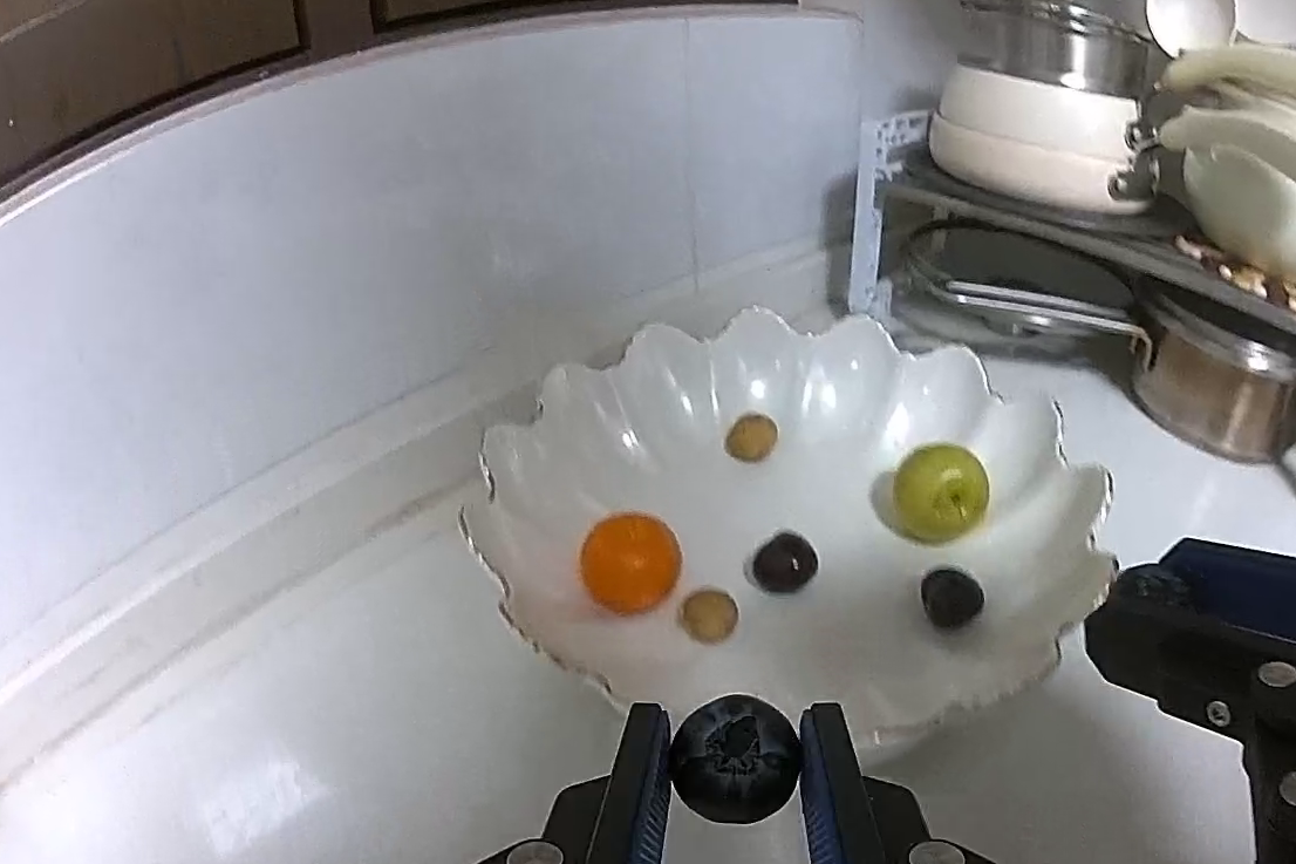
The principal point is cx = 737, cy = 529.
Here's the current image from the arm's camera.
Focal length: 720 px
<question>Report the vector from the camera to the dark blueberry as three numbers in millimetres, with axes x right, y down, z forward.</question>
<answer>0, 36, 113</answer>
